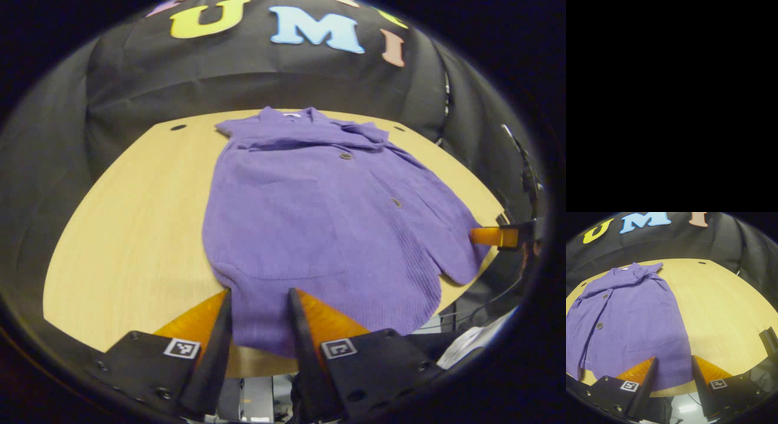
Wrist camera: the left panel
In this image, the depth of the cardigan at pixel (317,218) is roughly 22.0 cm.
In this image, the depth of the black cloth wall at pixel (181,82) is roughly 52.0 cm.
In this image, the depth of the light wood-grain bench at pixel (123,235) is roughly 19.0 cm.
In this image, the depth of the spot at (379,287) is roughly 15.8 cm.
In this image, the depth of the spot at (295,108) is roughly 69.6 cm.
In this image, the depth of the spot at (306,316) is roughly 10.2 cm.
